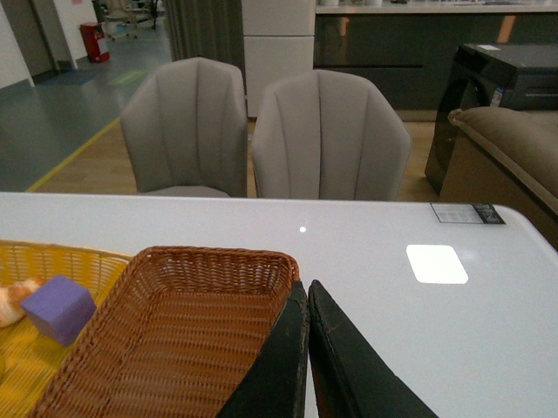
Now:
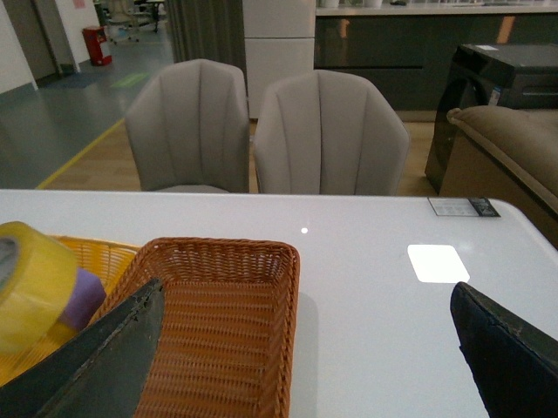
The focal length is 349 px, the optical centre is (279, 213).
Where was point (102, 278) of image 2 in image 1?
[92, 288]
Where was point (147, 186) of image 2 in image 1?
[143, 188]
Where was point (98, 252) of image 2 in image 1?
[89, 261]
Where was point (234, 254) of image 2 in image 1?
[231, 264]
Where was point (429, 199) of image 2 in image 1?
[432, 205]
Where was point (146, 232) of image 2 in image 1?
[139, 239]
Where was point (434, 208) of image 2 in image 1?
[437, 214]
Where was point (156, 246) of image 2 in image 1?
[149, 256]
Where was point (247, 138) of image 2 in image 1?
[245, 137]
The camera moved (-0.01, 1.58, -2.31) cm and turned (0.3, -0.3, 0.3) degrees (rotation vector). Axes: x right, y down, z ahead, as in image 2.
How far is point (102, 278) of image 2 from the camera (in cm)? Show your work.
In image 1: (92, 288)
Lens distortion: small
With the camera's turn undone = (92, 288) rotated by (-0.3, 0.3, -0.3) degrees = (95, 291)
Shift in y = 291 − 278 = 13 px
Pixels from centre = 291 − 213 = 78 px
Depth = (focal length × move down − pixels from centre × move ahead) ÷ shift = (349 × 1.58 − 78 × (-2.31)) ÷ 13 = (551.42 − (-180.18)) ÷ 13 = 731.6 ÷ 13 = 56.3 cm
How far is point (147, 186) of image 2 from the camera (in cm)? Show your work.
In image 1: (143, 188)
Lens distortion: small
With the camera's turn undone = (143, 188) rotated by (-0.3, 0.3, -0.3) degrees = (145, 191)
Shift in y = 191 − 186 = 5 px, too small to triangulate
Depth ≈ 132.2 cm
